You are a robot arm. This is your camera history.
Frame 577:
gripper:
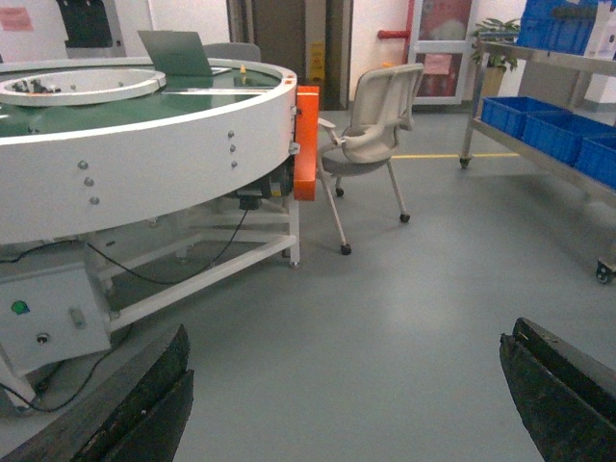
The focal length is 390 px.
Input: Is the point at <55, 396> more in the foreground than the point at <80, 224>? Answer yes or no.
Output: no
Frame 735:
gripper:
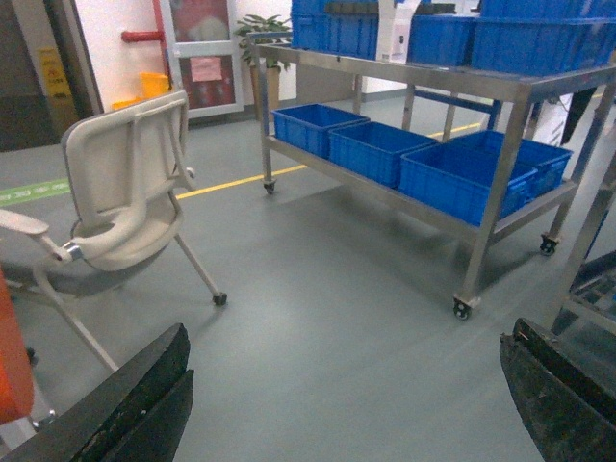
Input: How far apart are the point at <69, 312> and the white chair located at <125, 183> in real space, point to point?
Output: 401 millimeters
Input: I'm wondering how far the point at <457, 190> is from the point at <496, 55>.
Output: 508 millimeters
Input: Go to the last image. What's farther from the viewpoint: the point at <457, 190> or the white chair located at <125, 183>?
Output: the point at <457, 190>
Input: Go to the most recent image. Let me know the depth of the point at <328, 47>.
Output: 1885 millimeters
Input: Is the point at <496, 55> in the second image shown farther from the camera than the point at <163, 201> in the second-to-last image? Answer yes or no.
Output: yes
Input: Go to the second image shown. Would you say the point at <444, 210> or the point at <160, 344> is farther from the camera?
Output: the point at <444, 210>
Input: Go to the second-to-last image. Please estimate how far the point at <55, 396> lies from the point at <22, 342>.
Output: 289 millimeters
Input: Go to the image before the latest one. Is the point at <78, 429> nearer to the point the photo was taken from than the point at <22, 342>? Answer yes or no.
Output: yes
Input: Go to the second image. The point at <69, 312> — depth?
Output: 1058 millimeters
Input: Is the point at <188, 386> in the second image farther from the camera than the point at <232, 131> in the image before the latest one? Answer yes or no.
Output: no
